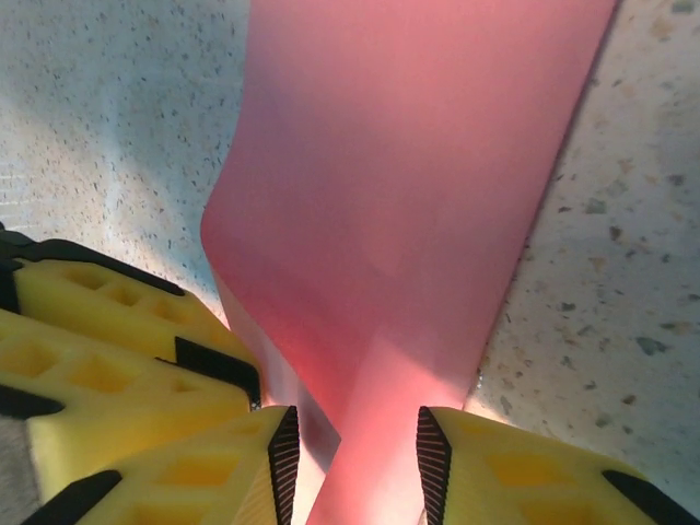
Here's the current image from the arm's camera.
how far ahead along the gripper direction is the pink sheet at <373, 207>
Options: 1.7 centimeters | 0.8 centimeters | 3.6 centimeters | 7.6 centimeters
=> 3.6 centimeters
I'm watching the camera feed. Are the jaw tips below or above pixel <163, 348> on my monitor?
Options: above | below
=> below
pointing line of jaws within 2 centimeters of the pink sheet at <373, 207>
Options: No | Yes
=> No
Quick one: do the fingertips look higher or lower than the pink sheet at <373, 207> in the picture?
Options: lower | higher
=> lower
